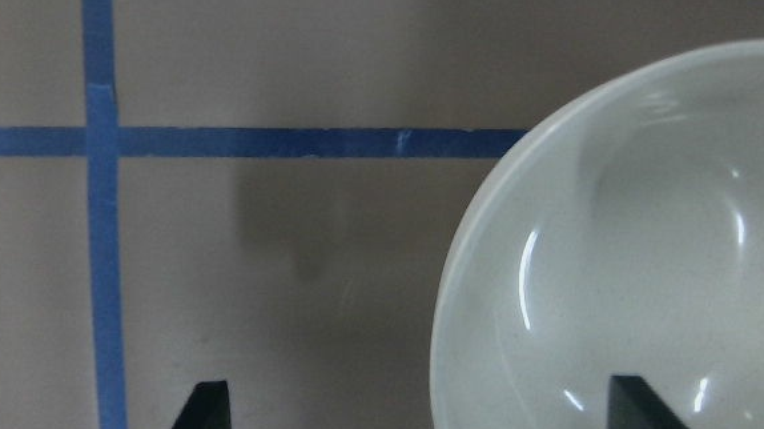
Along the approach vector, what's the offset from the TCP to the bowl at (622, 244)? 5.0cm.
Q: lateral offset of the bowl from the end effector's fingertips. Right by 7.3cm.
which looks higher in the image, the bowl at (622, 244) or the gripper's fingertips The bowl at (622, 244).
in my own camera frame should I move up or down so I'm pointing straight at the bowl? Up.
